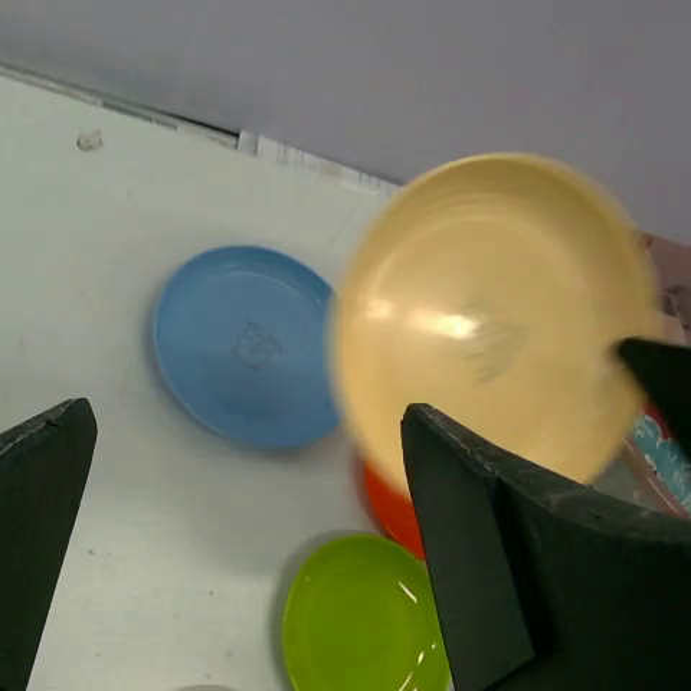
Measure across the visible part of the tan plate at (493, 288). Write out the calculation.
Real size: about 17.8 cm
Edges: (333, 326), (656, 313)
Apparent size = sqrt((656 - 333)^2 + (326 - 313)^2) = 323 px
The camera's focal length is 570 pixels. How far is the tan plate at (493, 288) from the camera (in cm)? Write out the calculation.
Distance from the camera = focal length * real size / apparent size = 570 * 17.8 / 323 = 31.4 cm
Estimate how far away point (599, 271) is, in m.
0.319
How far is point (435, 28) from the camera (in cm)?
53.1
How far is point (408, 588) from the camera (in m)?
0.473
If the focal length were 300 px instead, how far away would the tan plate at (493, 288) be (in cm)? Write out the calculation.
Distance from the camera = focal length * real size / apparent size = 300 * 17.8 / 323 = 16.5 cm
